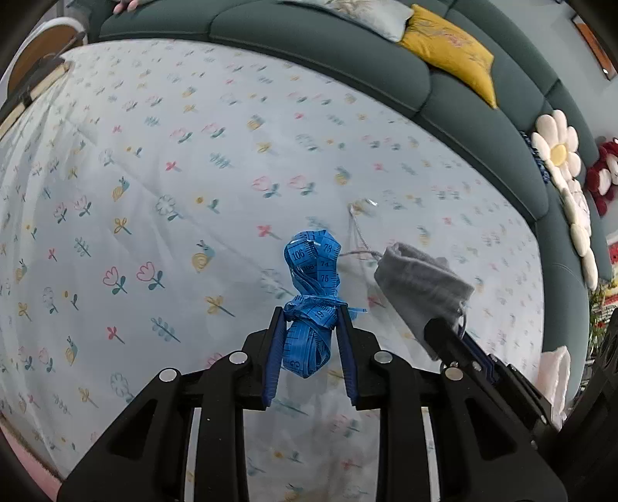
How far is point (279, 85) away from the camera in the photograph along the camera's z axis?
22.7cm

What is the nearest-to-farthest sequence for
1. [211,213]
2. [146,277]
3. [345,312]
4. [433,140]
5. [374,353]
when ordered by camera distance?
[374,353] → [345,312] → [146,277] → [211,213] → [433,140]

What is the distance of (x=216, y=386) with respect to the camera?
0.061 metres

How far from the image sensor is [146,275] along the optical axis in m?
0.134

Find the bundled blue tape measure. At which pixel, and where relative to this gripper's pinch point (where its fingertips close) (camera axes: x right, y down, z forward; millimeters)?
(311, 270), offset (1, -25, -12)

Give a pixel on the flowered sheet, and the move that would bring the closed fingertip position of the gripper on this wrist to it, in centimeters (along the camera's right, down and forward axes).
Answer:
(154,173), offset (-12.6, -9.7, 2.5)

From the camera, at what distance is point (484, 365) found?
10.3 cm

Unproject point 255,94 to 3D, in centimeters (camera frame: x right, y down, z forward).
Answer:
(-5.9, -17.0, 21.3)

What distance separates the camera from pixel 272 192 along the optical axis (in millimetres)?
180

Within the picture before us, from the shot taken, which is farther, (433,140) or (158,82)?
(433,140)

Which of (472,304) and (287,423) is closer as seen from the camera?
(287,423)

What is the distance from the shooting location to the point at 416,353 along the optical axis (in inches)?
6.79

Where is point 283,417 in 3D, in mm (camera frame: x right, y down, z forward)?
(-18, 111, 130)

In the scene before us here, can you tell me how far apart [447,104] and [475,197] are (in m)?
0.460

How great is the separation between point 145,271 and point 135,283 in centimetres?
1.2

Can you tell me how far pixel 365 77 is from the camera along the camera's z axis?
0.508m

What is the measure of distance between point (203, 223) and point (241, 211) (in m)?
0.029

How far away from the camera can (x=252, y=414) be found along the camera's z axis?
4.94 inches
